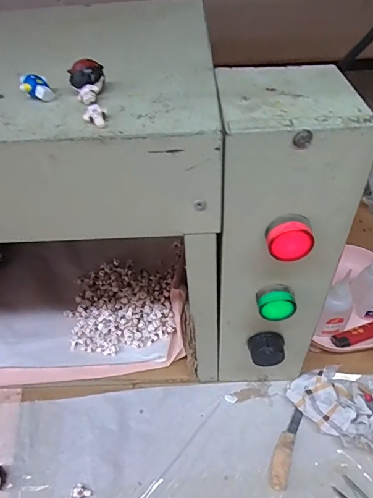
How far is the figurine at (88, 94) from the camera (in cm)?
21.1
